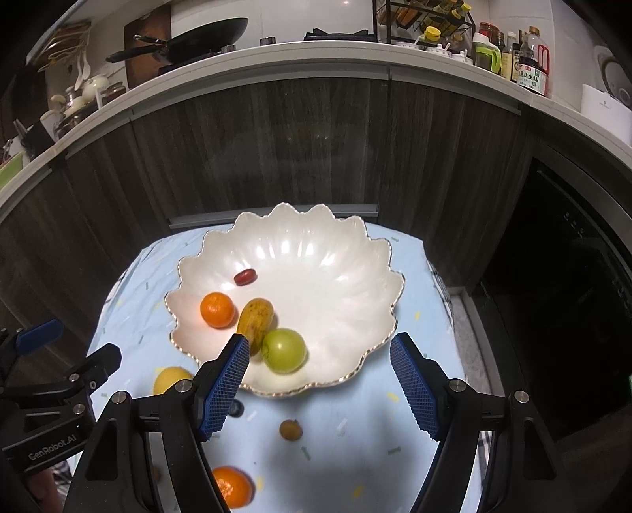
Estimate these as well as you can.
nearest pick (point (239,102), point (224,368)) - point (224,368)
point (330,83) camera range - 36.5 cm
further back: point (190,92) or point (148,179) - point (148,179)
point (394,388) distance from lens - 23.7 cm
measured depth of point (454,407) - 6.1 cm
